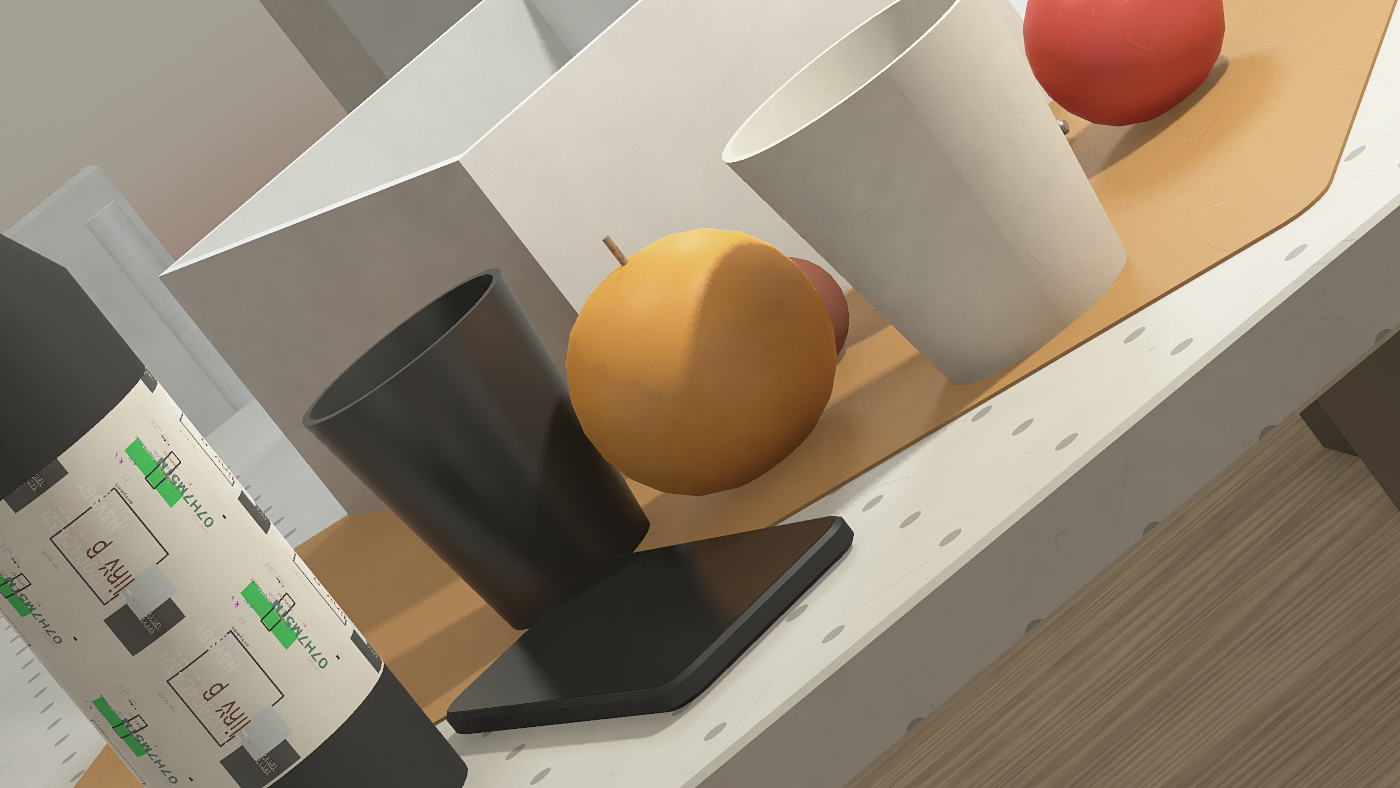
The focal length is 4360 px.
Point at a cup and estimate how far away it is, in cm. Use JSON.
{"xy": [481, 449], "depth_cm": 132.8}
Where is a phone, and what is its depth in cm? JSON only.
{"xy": [650, 628], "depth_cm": 122.8}
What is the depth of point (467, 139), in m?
1.73
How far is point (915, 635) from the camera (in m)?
1.12
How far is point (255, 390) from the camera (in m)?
1.68
